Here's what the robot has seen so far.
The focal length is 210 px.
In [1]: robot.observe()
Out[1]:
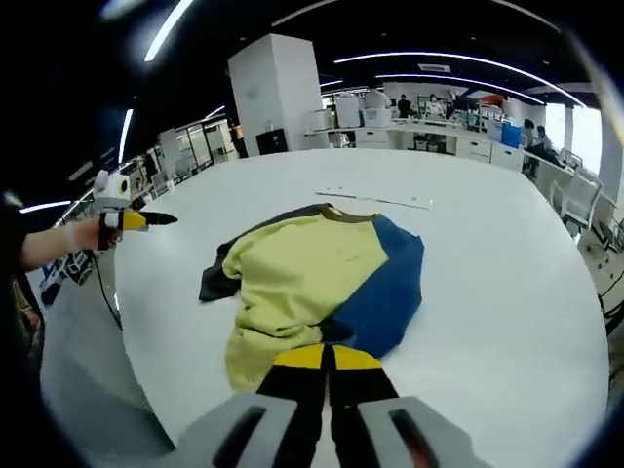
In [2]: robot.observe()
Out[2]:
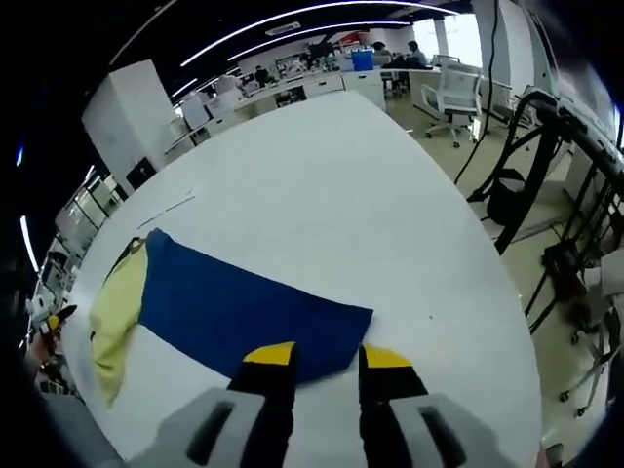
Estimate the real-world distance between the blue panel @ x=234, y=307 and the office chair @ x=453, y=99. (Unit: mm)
Straight line: 2187 millimeters.
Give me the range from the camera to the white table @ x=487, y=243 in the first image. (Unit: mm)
Estimated at 277 millimeters.
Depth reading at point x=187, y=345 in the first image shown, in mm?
About 218 millimeters from the camera.
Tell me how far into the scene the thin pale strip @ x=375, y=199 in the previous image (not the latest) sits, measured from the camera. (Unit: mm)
It's roughly 456 millimeters from the lens.
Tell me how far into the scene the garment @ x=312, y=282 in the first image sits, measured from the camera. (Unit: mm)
Close to 226 millimeters.
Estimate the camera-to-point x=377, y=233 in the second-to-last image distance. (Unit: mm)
The depth is 332 millimeters.
